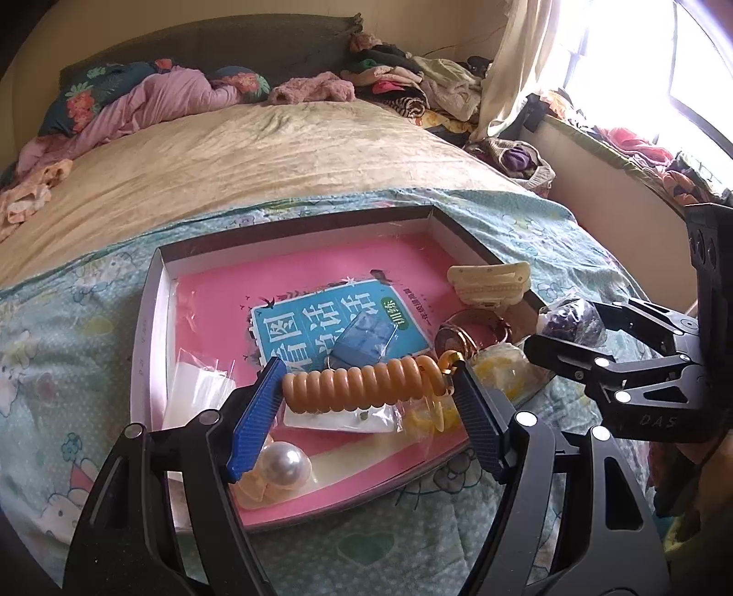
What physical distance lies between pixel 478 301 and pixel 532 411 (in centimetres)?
10.4

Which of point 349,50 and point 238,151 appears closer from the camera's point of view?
point 238,151

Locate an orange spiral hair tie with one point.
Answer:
[362, 384]

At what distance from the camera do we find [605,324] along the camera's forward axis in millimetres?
152

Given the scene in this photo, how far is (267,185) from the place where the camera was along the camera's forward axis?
1.215 ft

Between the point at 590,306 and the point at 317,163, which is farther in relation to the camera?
the point at 317,163

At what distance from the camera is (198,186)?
36.3 centimetres

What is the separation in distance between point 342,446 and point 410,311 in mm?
123

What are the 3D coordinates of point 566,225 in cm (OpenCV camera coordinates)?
(39.2, -13.1, 43.8)

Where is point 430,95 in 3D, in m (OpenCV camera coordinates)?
(0.375, -1.132, 1.308)

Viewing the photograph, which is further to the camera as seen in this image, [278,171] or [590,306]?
[278,171]

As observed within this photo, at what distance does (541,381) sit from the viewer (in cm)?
14.6

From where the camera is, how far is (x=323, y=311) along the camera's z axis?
0.715ft

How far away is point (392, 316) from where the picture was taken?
22.5cm

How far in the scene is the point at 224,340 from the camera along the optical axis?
0.615ft

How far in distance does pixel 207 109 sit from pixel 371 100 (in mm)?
913

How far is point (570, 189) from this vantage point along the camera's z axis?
1.282 meters

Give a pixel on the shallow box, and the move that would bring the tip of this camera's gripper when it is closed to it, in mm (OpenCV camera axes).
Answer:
(151, 293), offset (-165, -34, 41)

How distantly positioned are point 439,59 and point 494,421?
82.63 inches
